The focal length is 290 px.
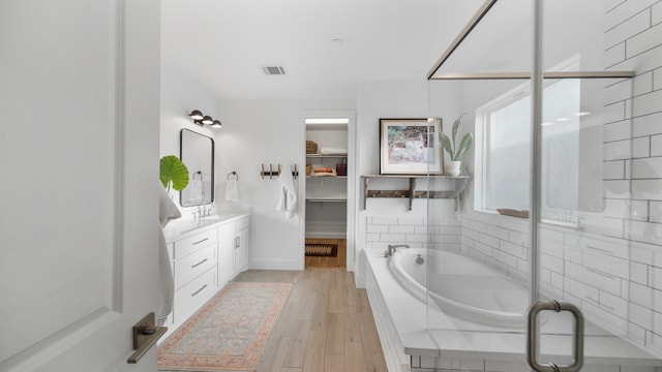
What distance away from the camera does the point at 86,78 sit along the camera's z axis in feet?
1.81

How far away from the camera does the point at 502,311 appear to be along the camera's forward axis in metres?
0.97

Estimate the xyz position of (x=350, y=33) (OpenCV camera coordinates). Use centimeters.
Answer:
(15, -122, 234)

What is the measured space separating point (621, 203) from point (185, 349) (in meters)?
2.52

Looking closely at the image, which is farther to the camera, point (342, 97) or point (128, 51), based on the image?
point (342, 97)

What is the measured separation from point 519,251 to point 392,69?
2.63 m

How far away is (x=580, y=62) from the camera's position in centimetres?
65

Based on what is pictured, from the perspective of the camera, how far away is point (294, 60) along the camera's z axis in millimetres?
2850

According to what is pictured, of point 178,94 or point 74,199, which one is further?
point 178,94

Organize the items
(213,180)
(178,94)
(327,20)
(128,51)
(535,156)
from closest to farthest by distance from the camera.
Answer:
(128,51) → (535,156) → (327,20) → (178,94) → (213,180)

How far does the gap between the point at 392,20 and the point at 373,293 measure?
2.23 m

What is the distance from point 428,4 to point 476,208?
5.15 feet

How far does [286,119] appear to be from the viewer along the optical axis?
4.07 metres

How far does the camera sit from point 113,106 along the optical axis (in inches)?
24.4

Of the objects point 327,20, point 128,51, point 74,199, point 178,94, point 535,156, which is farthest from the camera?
point 178,94

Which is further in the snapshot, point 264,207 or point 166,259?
point 264,207

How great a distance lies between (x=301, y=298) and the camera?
10.1 feet

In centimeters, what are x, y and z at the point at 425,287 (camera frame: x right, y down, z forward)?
(58, 63, 180)

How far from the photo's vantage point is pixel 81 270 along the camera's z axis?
0.54m

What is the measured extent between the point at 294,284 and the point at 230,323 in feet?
3.49

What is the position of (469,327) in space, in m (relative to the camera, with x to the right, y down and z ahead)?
(0.55, 0.56, 1.17)

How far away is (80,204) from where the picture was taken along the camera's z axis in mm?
542

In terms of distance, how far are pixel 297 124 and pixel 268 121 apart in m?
0.41
